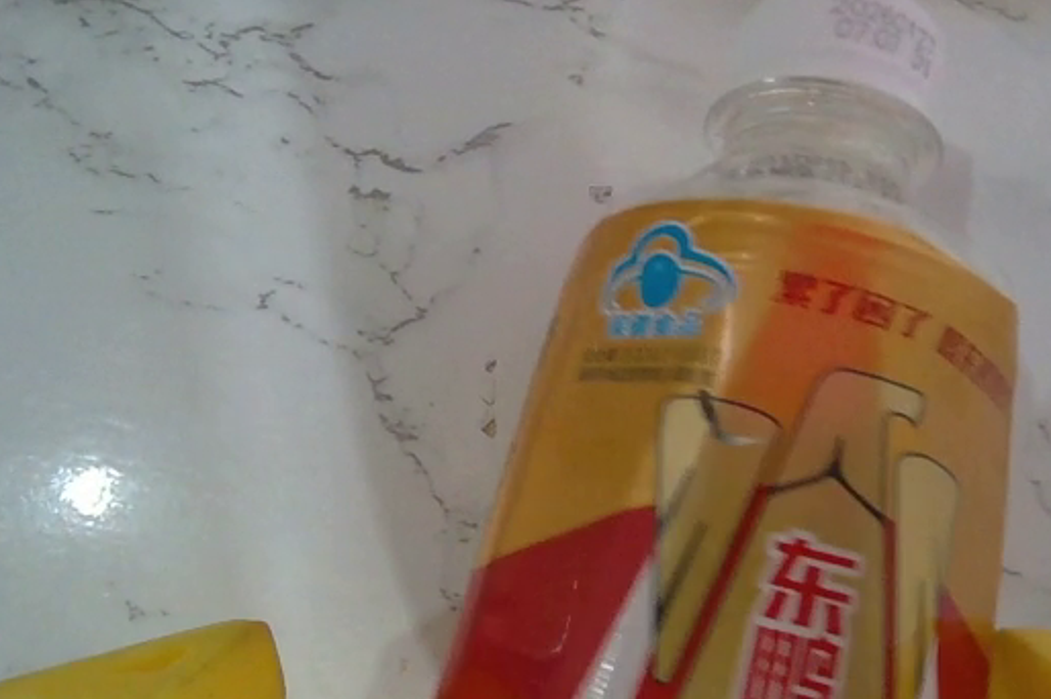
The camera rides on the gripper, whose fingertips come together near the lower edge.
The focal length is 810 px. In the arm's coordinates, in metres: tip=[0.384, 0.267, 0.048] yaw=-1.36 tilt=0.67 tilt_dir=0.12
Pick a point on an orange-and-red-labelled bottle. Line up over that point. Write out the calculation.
Orange-and-red-labelled bottle: pixel (771, 577)
Where the gripper would land: (632, 668)
Gap right in the picture: about 0.012 m
Gap up in the picture: about 0.011 m
Picture right, in the arm's axes = (cos(yaw), sin(yaw)) = (cos(-1.36), sin(-1.36)) = (0.209, -0.978)
Picture up, in the arm's axes = (-sin(yaw), cos(yaw)) = (0.978, 0.209)
Move = gap right * picture right + gap up * picture up = 0.012 * (0.209, -0.978) + 0.011 * (0.978, 0.209) = (0.013, -0.009) m
Goal = tip + move = (0.384, 0.267) + (0.013, -0.009) = (0.397, 0.258) m
Length of the move = sqrt(0.013^2 + (-0.009)^2) = 0.016 m
Lined up to begin with (within 0.02 m)? 0.016 < 0.02, so yes
